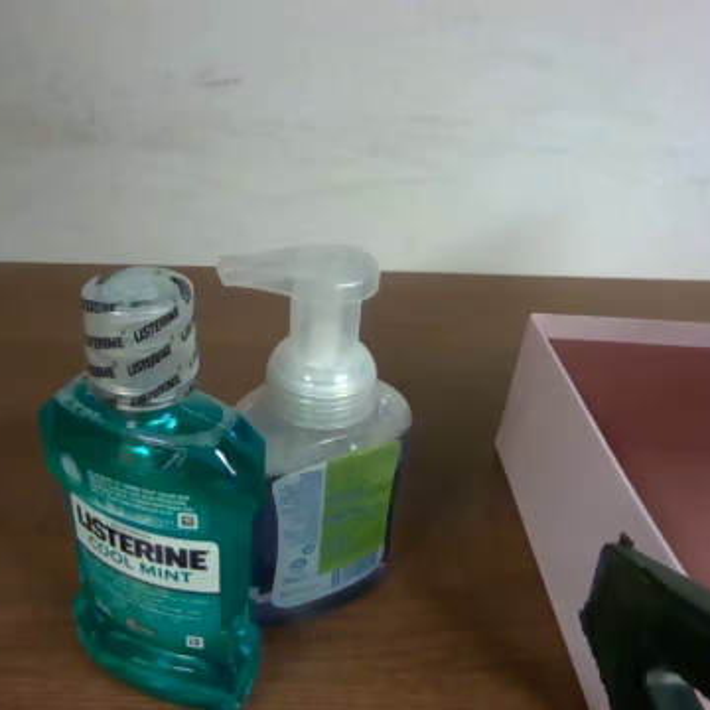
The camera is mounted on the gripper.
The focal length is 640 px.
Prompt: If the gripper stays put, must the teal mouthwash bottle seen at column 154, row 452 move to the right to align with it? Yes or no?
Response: Yes

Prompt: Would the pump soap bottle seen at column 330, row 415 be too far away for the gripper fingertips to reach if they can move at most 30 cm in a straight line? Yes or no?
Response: No

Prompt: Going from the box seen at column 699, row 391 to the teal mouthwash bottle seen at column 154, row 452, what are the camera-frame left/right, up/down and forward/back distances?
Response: Left by 27.6 cm, down by 0.8 cm, back by 17.9 cm

